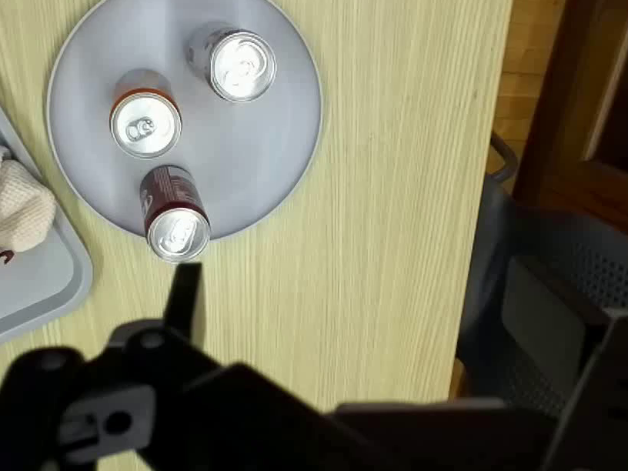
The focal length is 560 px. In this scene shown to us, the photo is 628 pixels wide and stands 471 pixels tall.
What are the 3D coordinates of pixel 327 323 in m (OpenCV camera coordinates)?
(0.015, 0.110, 0.712)

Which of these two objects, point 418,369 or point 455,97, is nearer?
point 455,97

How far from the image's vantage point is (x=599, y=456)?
8.0cm

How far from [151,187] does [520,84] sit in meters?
1.273

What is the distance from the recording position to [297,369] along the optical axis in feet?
2.394

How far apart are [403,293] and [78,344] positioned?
39.8cm

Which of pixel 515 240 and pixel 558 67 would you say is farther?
pixel 558 67

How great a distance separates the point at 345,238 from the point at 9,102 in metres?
0.383

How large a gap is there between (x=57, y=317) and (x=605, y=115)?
132.0 centimetres

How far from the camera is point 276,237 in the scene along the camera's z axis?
24.92 inches

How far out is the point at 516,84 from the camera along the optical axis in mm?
1521

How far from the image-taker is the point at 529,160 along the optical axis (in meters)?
1.590

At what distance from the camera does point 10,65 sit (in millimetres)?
467

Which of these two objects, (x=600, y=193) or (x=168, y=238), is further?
(x=600, y=193)

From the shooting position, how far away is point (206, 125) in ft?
1.797

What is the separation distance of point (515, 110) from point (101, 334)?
1294 mm

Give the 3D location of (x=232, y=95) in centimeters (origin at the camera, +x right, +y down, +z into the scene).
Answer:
(-6.5, -11.1, 44.0)

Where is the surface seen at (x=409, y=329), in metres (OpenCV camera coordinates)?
(0.122, 0.122, 0.760)

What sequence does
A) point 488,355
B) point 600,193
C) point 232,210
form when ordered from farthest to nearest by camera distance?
point 600,193, point 488,355, point 232,210

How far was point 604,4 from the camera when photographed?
139.7 cm

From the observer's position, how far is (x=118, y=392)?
99mm

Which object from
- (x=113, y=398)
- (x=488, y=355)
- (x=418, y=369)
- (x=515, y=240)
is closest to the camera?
(x=113, y=398)

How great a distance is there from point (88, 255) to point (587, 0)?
137.4 centimetres
